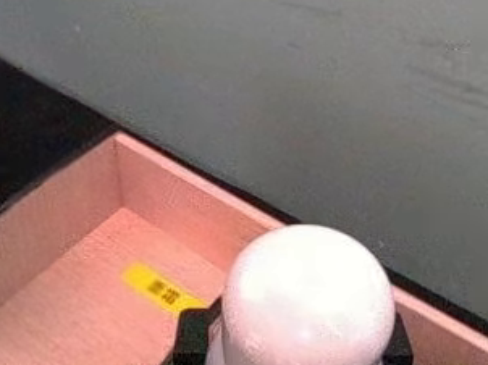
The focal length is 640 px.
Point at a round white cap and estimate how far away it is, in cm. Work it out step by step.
Pixel: (306, 299)
Opposite edges: (223, 324), (391, 324)
Span in pixels = 391 - 223 = 168 px
Physical span ~ 3.2 cm
Depth = focal length * physical span / span in pixels = 640 * 3.2 / 168 = 12.2 cm
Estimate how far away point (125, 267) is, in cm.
33.5
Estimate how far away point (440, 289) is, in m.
0.434
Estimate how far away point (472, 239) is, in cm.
39.3
